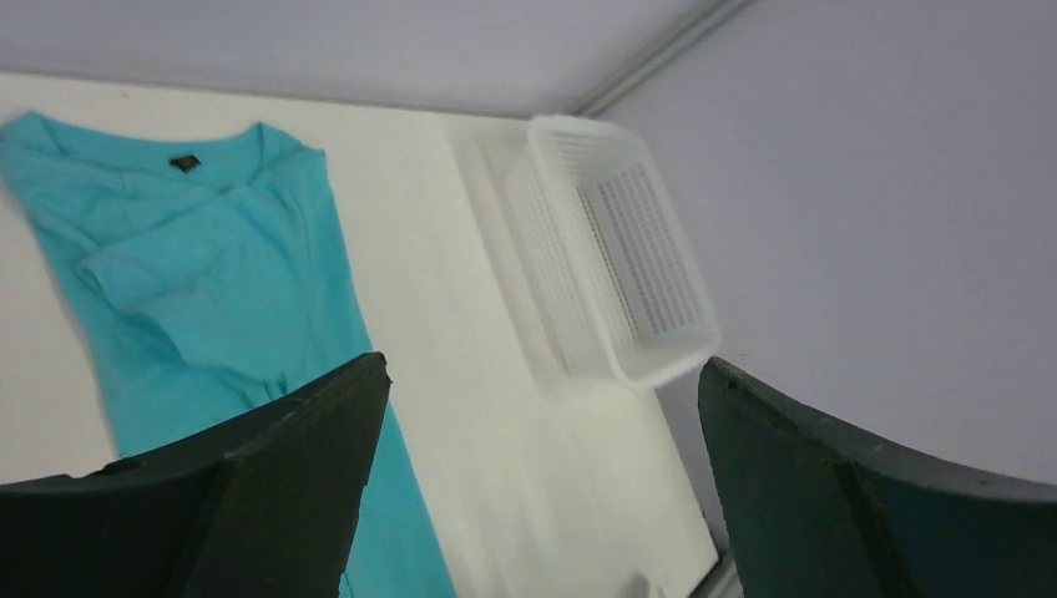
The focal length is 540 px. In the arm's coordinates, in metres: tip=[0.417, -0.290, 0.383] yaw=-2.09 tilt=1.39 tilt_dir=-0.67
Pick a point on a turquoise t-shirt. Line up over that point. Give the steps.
Turquoise t-shirt: pixel (188, 229)
Spot straight below the gripper: (224, 492)
Gap right in the picture ≈ -0.077 m
Gap up in the picture ≈ 0.192 m
Picture right, in the arm's axes = (cos(yaw), sin(yaw)) = (cos(-2.09), sin(-2.09)) = (-0.496, -0.868)
Picture up, in the arm's axes = (-sin(yaw), cos(yaw)) = (0.868, -0.496)
Move = gap right × picture right + gap up × picture up = -0.077 × (-0.496, -0.868) + 0.192 × (0.868, -0.496) = (0.205, -0.028) m
Goal = tip + move = (0.417, -0.290) + (0.205, -0.028) = (0.622, -0.318) m
Distance to move = √(0.205² + (-0.028)²) = 0.207 m
Lined up to begin with (within 0.02 m)? 0.207 ≥ 0.02, so no
